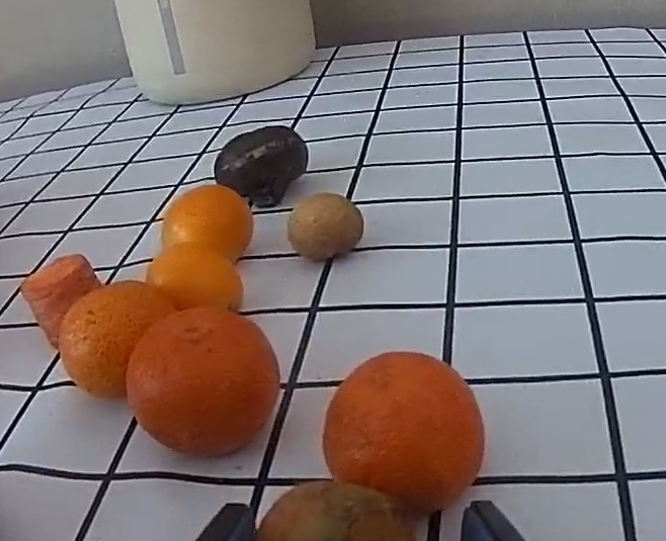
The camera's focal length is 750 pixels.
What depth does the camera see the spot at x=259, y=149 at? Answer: Roughly 12.6 inches.
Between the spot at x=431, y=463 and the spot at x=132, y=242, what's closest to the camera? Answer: The spot at x=431, y=463.
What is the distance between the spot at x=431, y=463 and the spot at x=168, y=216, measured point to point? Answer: Roughly 6.3 inches.
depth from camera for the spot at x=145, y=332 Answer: Roughly 8.5 inches.
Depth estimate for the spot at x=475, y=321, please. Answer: Roughly 9.4 inches.
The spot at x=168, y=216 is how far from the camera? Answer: Roughly 11.1 inches.
